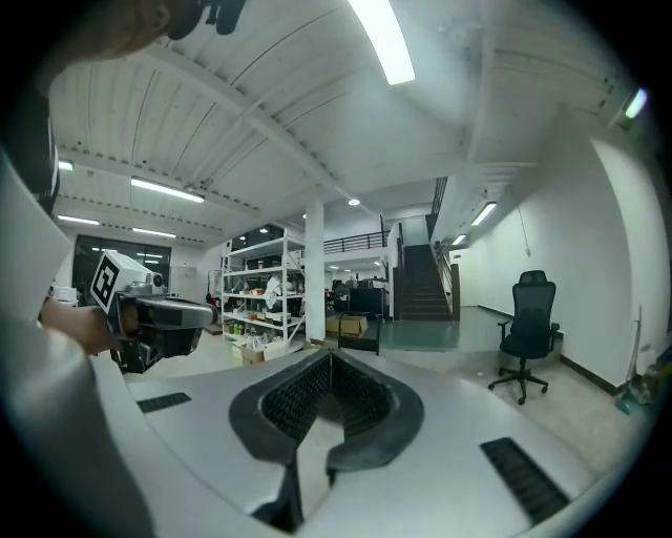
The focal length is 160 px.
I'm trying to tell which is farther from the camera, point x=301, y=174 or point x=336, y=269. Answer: point x=336, y=269
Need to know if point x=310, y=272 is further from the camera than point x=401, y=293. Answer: no
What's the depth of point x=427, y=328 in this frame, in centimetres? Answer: 268 cm
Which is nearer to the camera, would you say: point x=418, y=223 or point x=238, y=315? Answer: point x=238, y=315
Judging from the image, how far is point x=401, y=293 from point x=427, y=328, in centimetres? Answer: 122 cm
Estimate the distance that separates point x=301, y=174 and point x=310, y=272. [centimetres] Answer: 156 cm
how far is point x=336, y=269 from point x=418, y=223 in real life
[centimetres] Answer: 541 cm
